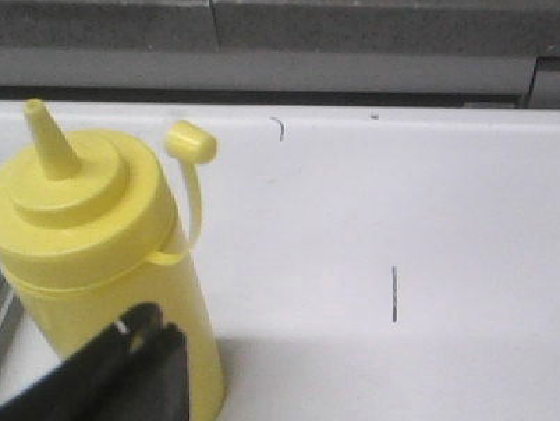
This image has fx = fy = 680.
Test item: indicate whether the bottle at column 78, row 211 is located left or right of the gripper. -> left
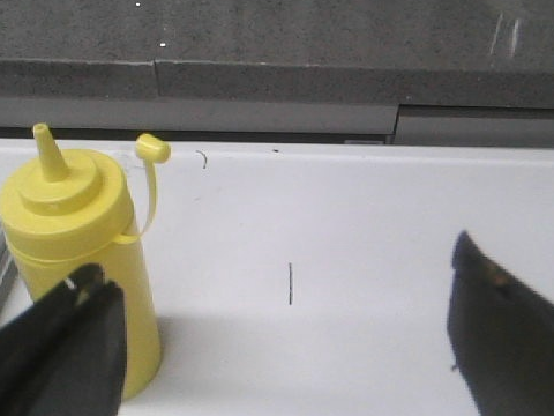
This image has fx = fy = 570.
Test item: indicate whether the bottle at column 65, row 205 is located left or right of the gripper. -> left
